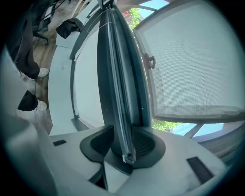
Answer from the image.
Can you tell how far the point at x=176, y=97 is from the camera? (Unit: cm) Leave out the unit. 26.2
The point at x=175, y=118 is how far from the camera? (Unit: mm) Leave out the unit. 254
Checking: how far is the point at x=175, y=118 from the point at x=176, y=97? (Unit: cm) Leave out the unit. 11.8
